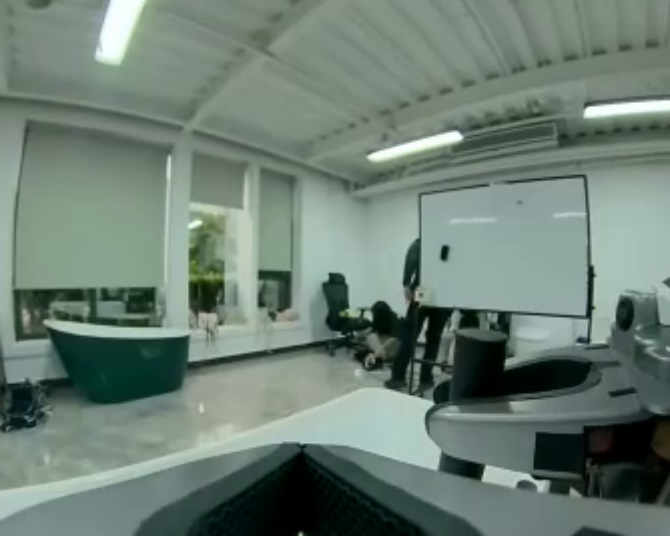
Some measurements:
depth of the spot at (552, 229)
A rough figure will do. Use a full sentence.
By my estimate, the spot at (552, 229) is 1.8 m from the camera.
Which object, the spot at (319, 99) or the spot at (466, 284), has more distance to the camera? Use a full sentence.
Of the two, the spot at (319, 99) and the spot at (466, 284), the farther is the spot at (319, 99).
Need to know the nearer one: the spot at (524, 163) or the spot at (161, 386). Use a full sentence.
In the depth comparison of the spot at (524, 163) and the spot at (161, 386), the closer one is the spot at (161, 386).
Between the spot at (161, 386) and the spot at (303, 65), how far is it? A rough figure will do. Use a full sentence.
Going straight from the spot at (303, 65) to the spot at (161, 386) covers 3.1 m.
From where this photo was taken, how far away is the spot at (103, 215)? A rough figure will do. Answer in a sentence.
The camera's distance to the spot at (103, 215) comes out to 2.5 m.
